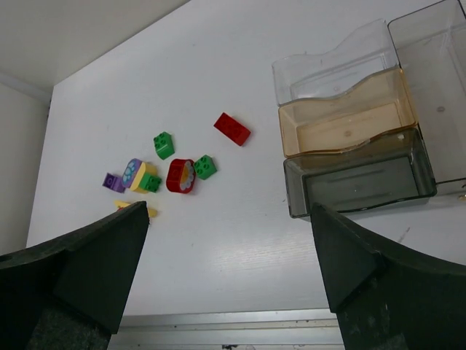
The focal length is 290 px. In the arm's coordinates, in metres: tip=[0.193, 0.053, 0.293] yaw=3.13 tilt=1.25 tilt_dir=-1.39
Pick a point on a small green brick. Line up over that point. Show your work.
Small green brick: at (204, 167)
Spot straight below the gripper: (342, 246)
Error right in the image ≈ -0.212 m
Error up in the image ≈ 0.140 m
Image right, in the arm's axes = (cos(yaw), sin(yaw)) = (cos(3.13), sin(3.13)) = (-1.000, 0.012)
Image up, in the arm's axes = (-sin(yaw), cos(yaw)) = (-0.012, -1.000)
Move = error right × image right + error up × image up = -0.212 × (-1.000, 0.012) + 0.140 × (-0.012, -1.000) = (0.210, -0.143) m
Goal = tip + move = (0.193, 0.053) + (0.210, -0.143) = (0.403, -0.090) m
Length of the move = √(0.210² + (-0.143)²) = 0.254 m
Lined up before moving (within 0.02 m)? 0.254 ≥ 0.02, so no
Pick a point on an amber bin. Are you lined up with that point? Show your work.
Amber bin: at (336, 124)
Spot straight below the gripper: (342, 246)
Error right in the image ≈ 0.011 m, after correcting for the viewing angle (in raw pixels, the point is left of the landing spot)
Error up in the image ≈ 0.177 m
Image right, in the arm's axes = (cos(yaw), sin(yaw)) = (cos(3.13), sin(3.13)) = (-1.000, 0.012)
Image up, in the arm's axes = (-sin(yaw), cos(yaw)) = (-0.012, -1.000)
Move = error right × image right + error up × image up = 0.011 × (-1.000, 0.012) + 0.177 × (-0.012, -1.000) = (-0.013, -0.177) m
Goal = tip + move = (0.193, 0.053) + (-0.013, -0.177) = (0.180, -0.124) m
Length of the move = √((-0.013)² + (-0.177)²) = 0.177 m
Lined up (within 0.02 m)? 0.177 ≥ 0.02, so no
